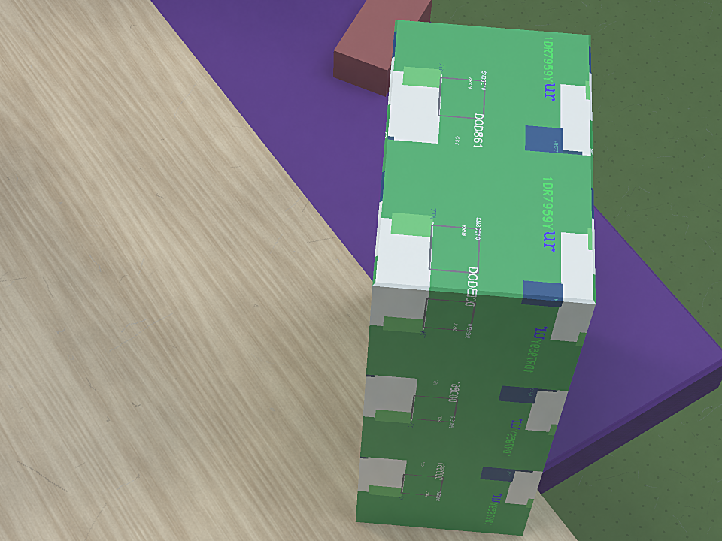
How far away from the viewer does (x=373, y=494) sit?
1.651 ft

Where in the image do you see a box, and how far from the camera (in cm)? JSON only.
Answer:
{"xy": [476, 273], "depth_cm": 39.4}

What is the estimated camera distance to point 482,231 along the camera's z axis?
15.84 inches

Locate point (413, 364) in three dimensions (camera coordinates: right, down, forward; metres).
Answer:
(0.016, 0.028, 0.425)

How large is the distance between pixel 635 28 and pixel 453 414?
1413 millimetres

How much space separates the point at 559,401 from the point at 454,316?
57 mm

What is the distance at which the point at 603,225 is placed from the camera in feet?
1.993

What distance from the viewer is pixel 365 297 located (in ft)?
1.902

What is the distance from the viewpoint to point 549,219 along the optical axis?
40.6 cm

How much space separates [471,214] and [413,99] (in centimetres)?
4.5

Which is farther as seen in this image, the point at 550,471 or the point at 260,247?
the point at 260,247

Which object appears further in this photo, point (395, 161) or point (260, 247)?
point (260, 247)

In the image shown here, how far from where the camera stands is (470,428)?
1.498 feet

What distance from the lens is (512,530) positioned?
1.703 feet

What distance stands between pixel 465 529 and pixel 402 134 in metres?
0.171

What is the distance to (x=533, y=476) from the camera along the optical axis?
48.2 centimetres

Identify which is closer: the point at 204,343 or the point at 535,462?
the point at 535,462

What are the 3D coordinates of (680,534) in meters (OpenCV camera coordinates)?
(0.315, 0.261, 1.403)
